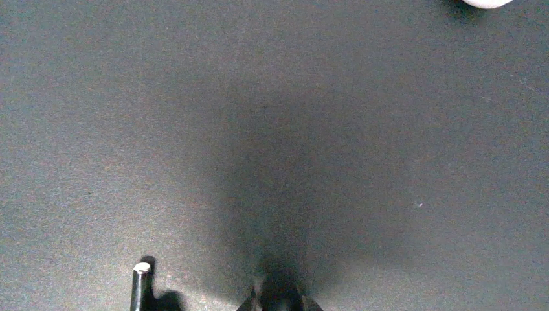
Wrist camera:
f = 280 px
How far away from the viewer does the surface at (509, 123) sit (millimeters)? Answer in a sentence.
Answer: From where the picture was taken, the surface at (509, 123) is about 103 mm away.
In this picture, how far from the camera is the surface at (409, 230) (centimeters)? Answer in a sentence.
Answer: The z-distance from the camera to the surface at (409, 230) is 10.7 cm.
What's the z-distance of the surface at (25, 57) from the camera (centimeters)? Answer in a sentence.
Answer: From the viewpoint of this photo, the surface at (25, 57) is 9.9 cm away.
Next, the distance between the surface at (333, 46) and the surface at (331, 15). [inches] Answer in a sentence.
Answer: Measured point to point, the surface at (333, 46) and the surface at (331, 15) are 0.4 in apart.
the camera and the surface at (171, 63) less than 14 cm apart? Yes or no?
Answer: yes
